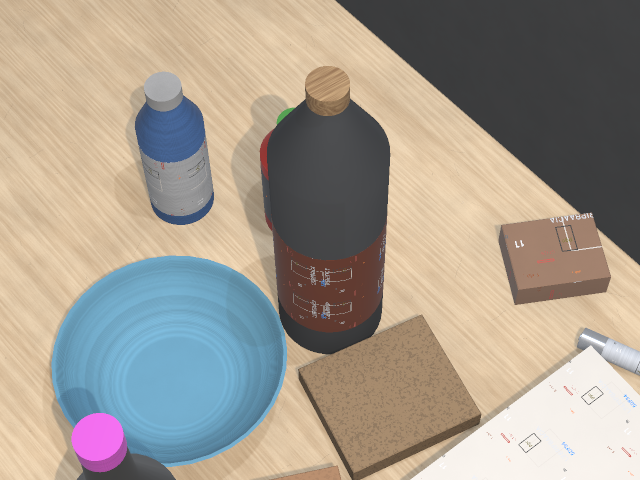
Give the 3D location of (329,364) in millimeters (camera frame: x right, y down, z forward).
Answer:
(8, 102, 1141)

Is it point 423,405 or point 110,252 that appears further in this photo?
point 110,252

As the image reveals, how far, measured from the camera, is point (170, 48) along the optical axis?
4.404 feet

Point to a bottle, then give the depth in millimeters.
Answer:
[174,152], 1144 millimeters

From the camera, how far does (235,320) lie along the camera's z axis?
116.7 centimetres

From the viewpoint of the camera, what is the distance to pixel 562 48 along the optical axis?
1.53 meters

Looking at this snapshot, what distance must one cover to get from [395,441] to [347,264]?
157 mm

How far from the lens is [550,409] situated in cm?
111.0

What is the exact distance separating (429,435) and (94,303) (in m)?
0.29

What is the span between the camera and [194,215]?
1230 millimetres

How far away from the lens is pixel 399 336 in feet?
3.78

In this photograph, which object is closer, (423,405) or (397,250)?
(423,405)

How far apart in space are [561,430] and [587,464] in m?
0.03

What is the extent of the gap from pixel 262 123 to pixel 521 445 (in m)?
0.40

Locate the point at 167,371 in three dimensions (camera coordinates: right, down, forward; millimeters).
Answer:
(-126, 109, 1159)

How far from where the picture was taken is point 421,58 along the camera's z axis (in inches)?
70.73

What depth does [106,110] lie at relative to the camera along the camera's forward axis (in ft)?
4.28

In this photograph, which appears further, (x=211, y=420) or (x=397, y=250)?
(x=397, y=250)
